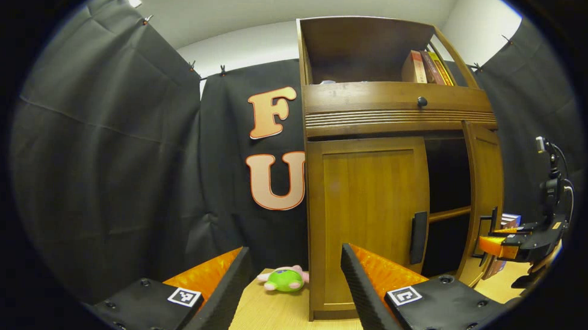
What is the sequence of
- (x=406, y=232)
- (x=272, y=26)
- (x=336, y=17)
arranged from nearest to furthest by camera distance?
(x=406, y=232) → (x=336, y=17) → (x=272, y=26)

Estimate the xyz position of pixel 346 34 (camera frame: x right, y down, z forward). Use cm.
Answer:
(22.9, -62.9, 61.8)

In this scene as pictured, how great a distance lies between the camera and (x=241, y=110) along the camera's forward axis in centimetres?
105.1

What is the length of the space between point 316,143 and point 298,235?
0.687 meters

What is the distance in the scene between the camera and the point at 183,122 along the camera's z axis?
86.7cm

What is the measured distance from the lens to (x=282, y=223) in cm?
94.6

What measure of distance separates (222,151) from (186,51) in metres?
1.982

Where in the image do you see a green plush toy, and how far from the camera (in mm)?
[282,279], 628 mm

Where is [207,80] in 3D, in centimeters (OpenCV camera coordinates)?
(-58.9, -65.1, 109.5)

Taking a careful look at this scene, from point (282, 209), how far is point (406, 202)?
0.674 m

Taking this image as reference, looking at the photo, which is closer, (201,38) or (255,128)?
(255,128)

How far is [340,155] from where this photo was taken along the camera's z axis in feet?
1.352

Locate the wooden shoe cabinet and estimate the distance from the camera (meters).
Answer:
(391, 116), 0.393 meters

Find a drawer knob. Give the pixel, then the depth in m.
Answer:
(422, 102), 0.361 m

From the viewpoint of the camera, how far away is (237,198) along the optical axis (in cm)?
99.8

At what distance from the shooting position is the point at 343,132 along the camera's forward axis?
0.408 m

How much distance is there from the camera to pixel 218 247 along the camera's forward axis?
88.5 cm

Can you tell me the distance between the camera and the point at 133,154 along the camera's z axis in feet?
1.704

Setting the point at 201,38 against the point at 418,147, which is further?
the point at 201,38

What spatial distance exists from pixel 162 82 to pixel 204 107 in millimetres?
391
